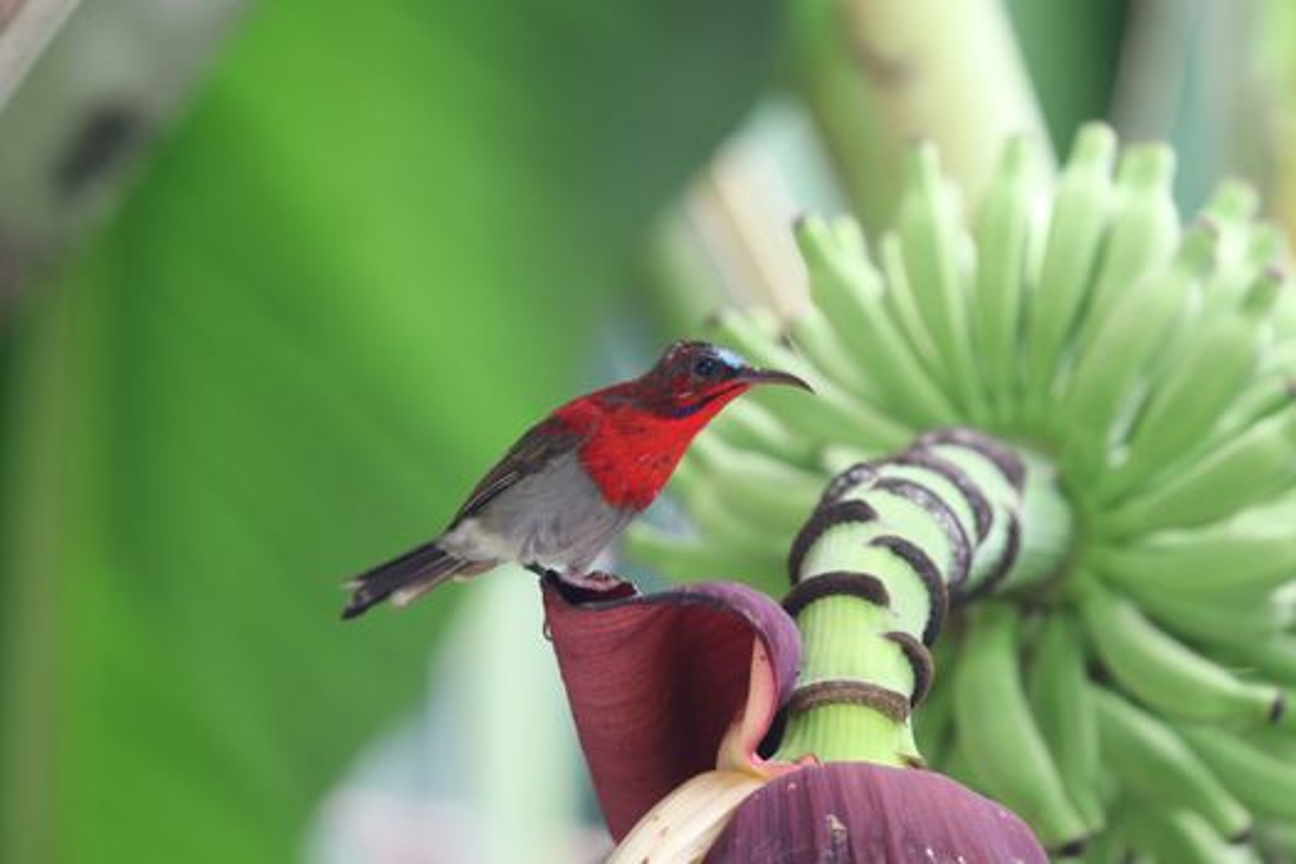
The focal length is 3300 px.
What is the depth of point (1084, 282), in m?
0.995
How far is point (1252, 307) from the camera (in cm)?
91.6
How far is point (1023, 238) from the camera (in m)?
1.004
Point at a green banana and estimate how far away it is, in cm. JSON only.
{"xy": [1067, 260], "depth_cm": 97.9}
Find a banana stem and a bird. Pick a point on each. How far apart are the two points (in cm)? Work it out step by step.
Banana stem: pixel (907, 581), depth ≈ 70.9 cm
Bird: pixel (576, 480), depth ≈ 66.7 cm
Gap across the image ≈ 7.4 cm
Depth gap = 70.9 − 66.7 = 4.2 cm
Total distance = √(gap across the image² + depth gap²) = √(7.4² + 4.2²) = 8.5 cm
